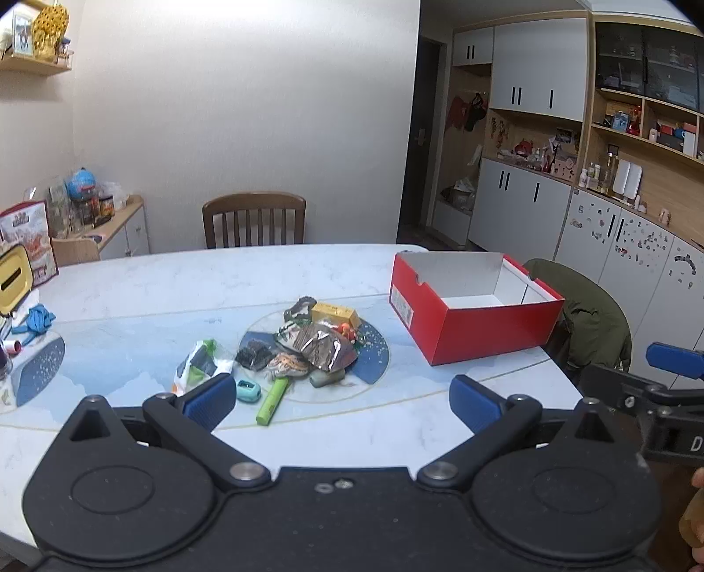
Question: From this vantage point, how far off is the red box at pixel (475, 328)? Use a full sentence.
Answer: From where the picture was taken, the red box at pixel (475, 328) is about 48.5cm away.

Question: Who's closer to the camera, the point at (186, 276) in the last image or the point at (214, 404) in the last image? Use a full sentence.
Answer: Comparing the point at (186, 276) in the last image and the point at (214, 404) in the last image, the smaller distance from the camera belongs to the point at (214, 404) in the last image.

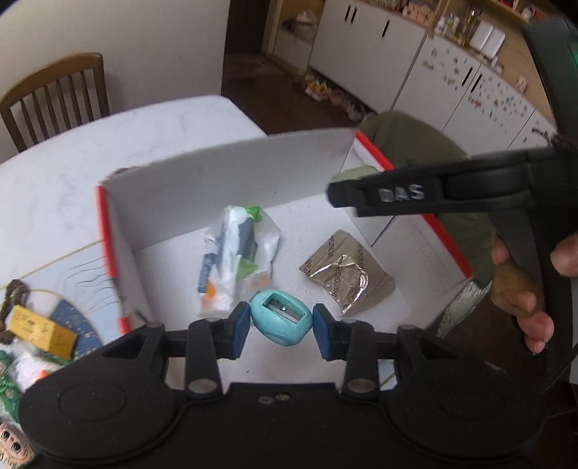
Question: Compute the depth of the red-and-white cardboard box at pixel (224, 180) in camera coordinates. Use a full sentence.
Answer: The red-and-white cardboard box at pixel (224, 180) has a depth from the camera of 26.0cm.

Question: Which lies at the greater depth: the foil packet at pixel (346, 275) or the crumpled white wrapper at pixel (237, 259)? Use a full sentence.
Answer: Comparing the foil packet at pixel (346, 275) with the crumpled white wrapper at pixel (237, 259), the object at greater depth is the foil packet.

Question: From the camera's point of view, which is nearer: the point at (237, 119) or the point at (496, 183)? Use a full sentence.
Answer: Comparing how far the point at (237, 119) and the point at (496, 183) are from the camera, the nearer is the point at (496, 183).

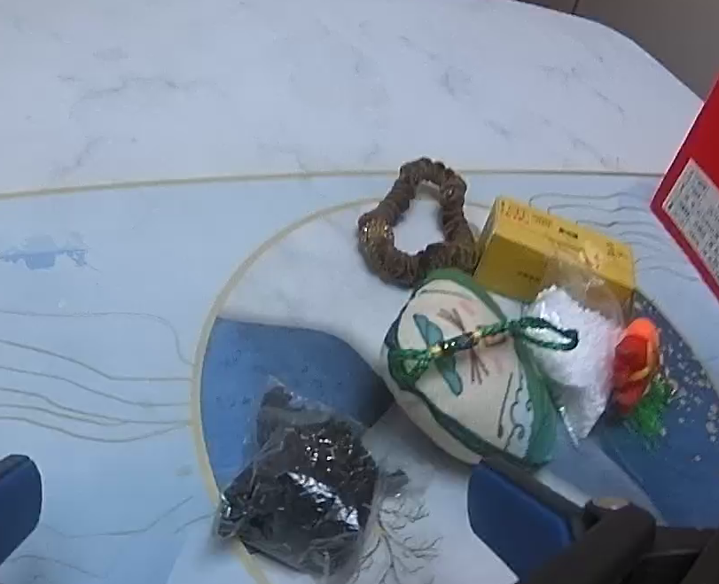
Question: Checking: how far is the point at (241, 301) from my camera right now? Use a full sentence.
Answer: The camera is separated from the point at (241, 301) by 25.6cm.

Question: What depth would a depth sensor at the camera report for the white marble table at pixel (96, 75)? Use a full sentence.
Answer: The camera is separated from the white marble table at pixel (96, 75) by 34.4cm.

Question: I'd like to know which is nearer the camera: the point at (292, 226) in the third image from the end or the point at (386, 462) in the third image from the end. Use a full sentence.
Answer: Between the point at (292, 226) in the third image from the end and the point at (386, 462) in the third image from the end, the one more in the foreground is the point at (386, 462) in the third image from the end.

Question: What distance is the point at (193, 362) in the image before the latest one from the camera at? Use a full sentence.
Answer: The distance from the camera to the point at (193, 362) in the image before the latest one is 6.9cm.

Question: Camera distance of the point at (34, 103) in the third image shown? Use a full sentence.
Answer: From where the picture was taken, the point at (34, 103) in the third image shown is about 31.4cm away.

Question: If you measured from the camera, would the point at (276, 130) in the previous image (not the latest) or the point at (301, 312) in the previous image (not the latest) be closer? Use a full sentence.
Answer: For the point at (276, 130) in the previous image (not the latest) versus the point at (301, 312) in the previous image (not the latest), closer to the camera is the point at (301, 312) in the previous image (not the latest).

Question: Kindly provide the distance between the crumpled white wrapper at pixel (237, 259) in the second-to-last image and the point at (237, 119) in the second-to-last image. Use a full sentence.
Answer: Taking depth into account, the crumpled white wrapper at pixel (237, 259) in the second-to-last image and the point at (237, 119) in the second-to-last image are 31.8cm apart.

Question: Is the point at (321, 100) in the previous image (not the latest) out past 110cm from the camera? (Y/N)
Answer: Y

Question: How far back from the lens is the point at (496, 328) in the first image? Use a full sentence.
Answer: By my estimate, the point at (496, 328) in the first image is 49.9cm from the camera.

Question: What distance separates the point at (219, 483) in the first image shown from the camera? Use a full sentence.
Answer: The distance between the lens and the point at (219, 483) in the first image shown is 5.7cm.

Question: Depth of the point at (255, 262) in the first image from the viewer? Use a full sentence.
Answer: The depth of the point at (255, 262) in the first image is 78.7cm.

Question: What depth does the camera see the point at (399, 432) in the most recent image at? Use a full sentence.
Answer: The z-distance from the camera to the point at (399, 432) in the most recent image is 23.2cm.

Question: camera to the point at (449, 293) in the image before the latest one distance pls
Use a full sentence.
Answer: The point at (449, 293) in the image before the latest one is at a depth of 22.3cm.

